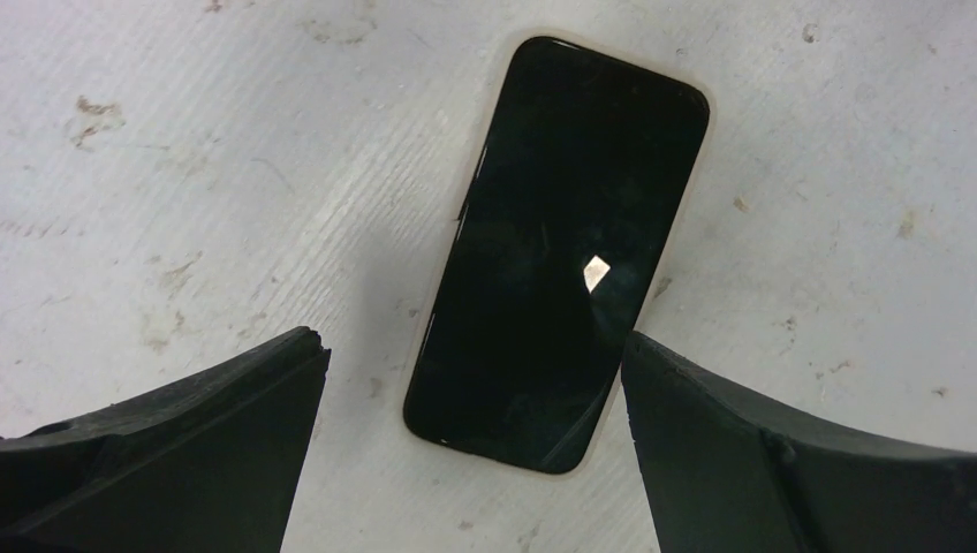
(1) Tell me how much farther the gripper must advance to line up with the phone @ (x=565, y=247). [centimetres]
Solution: 4.4 cm
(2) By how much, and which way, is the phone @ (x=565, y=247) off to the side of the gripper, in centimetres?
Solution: 3.3 cm right
